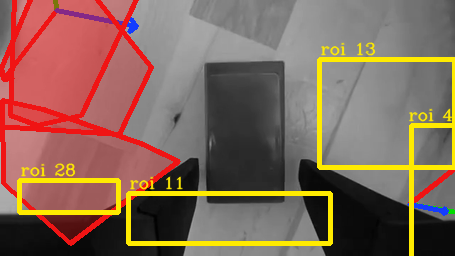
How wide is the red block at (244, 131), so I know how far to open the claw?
3.4 cm
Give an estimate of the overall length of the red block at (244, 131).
6.1 cm
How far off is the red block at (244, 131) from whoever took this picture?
9.9 cm
